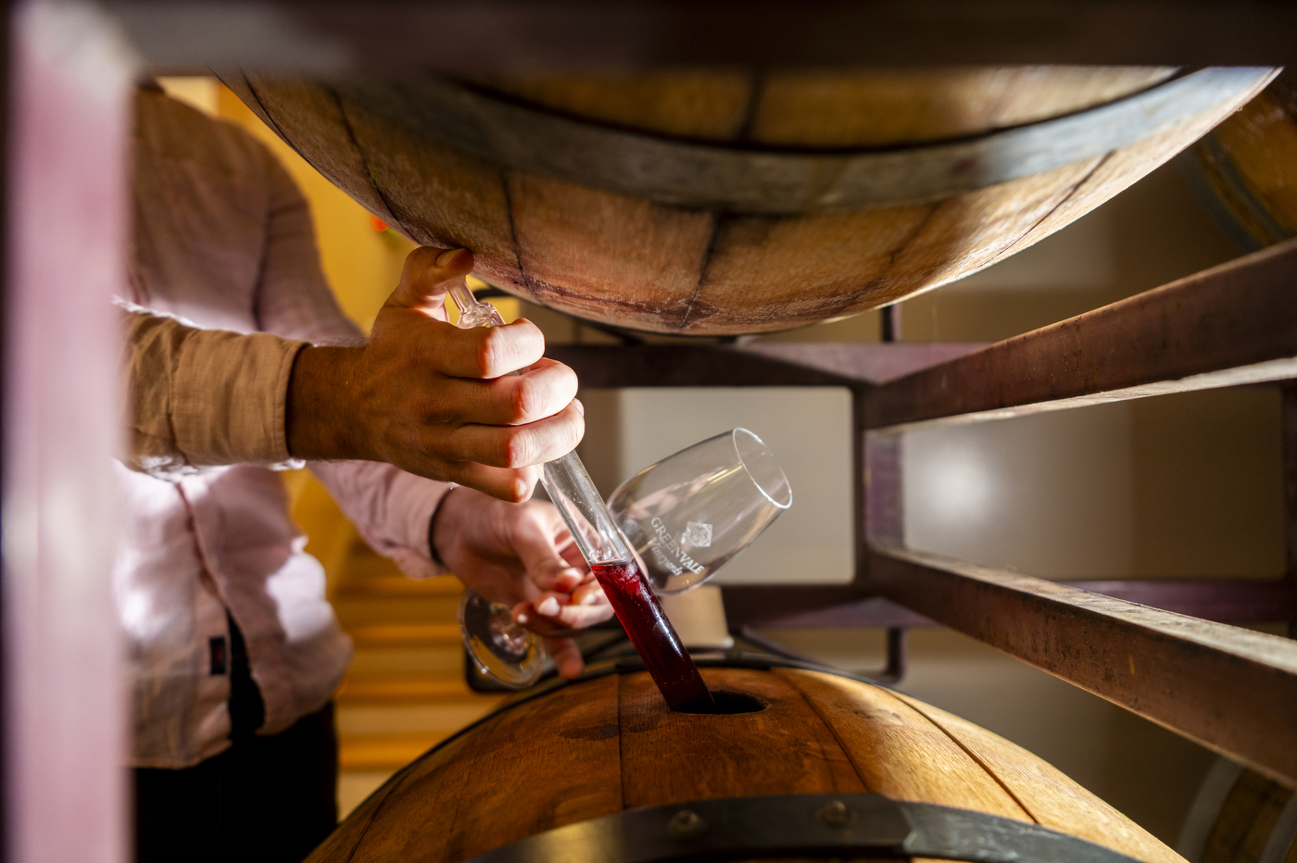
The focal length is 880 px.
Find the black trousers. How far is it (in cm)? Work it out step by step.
Position in the image: (244, 791)
Endpoints: (135, 853), (334, 736)
Size in the image = √((334 − 135)² + (853 − 736)²) = 231 px
True size ≈ 17.6 cm
Depth = focal length × true size ÷ size in the image = 880 × 17.6 ÷ 231 = 67.0 cm
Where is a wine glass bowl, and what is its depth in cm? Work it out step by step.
Position in the image: (700, 506)
Endpoints: (635, 551), (774, 457)
Size in the image = √((774 − 635)² + (551 − 457)²) = 168 px
True size ≈ 9.6 cm
Depth = focal length × true size ÷ size in the image = 880 × 9.6 ÷ 168 = 50.3 cm
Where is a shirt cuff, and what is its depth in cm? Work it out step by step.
Position in the image: (233, 398)
Endpoints: (224, 463), (240, 333)
Size in the image = √((240 − 224)² + (463 − 333)²) = 131 px
True size ≈ 6.6 cm
Depth = focal length × true size ÷ size in the image = 880 × 6.6 ÷ 131 = 44.3 cm
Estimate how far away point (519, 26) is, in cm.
20.5
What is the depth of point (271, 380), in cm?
43.3
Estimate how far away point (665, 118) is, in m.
0.245
